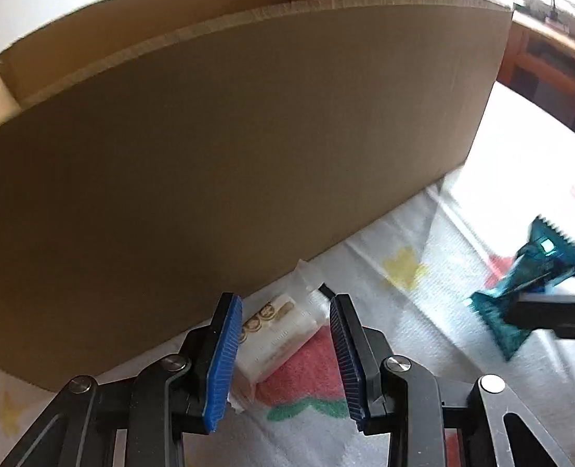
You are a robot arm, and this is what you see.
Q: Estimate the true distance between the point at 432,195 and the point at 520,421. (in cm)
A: 16.8 centimeters.
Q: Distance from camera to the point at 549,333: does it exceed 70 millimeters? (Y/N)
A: Y.
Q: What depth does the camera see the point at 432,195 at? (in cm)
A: 19.6 centimeters.
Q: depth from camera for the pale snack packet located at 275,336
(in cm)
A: 13.2 centimeters.
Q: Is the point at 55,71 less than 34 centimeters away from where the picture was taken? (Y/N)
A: Y.
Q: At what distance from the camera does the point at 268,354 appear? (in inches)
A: 5.1 inches.
